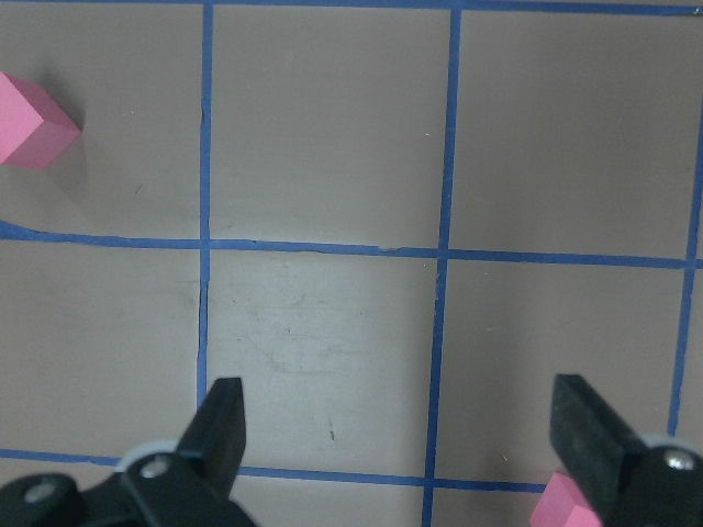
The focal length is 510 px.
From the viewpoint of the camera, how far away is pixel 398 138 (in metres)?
0.500

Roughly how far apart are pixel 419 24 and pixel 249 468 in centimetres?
47.7

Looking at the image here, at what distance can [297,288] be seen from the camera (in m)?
0.518

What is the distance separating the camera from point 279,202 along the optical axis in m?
0.511

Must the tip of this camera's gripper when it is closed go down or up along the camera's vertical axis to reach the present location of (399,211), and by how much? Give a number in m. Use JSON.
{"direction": "up", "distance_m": 0.088}

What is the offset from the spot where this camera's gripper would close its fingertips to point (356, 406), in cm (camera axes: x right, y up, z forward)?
(-1.5, -11.0, 36.7)

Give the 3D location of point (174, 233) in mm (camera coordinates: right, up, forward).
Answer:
(-188, 29, 518)

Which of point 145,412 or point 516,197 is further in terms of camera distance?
point 145,412

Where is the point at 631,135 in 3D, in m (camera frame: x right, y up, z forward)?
(0.259, 0.121, 0.490)

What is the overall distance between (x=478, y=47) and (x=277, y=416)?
0.417m

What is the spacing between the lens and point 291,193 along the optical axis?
50.9cm

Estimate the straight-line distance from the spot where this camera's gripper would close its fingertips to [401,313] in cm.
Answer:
35.8

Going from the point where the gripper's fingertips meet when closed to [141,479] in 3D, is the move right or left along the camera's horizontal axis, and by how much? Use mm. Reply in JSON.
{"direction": "left", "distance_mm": 52}

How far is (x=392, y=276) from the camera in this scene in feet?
1.681

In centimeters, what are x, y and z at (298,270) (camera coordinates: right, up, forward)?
(-6.2, -0.9, 51.6)

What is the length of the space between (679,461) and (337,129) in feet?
1.465

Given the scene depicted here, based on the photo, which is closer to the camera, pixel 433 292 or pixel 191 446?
pixel 191 446

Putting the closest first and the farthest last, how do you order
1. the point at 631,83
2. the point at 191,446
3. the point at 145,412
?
the point at 191,446, the point at 631,83, the point at 145,412

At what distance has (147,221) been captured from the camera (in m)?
0.518

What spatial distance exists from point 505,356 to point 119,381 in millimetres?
399

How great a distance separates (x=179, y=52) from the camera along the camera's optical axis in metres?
0.502

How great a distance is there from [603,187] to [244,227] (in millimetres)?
354

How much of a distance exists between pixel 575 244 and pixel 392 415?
9.82 inches

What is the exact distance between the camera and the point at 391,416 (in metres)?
0.525

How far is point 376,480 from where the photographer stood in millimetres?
532

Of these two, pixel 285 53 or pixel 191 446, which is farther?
pixel 285 53

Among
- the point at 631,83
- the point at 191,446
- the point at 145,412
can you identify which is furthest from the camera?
the point at 145,412
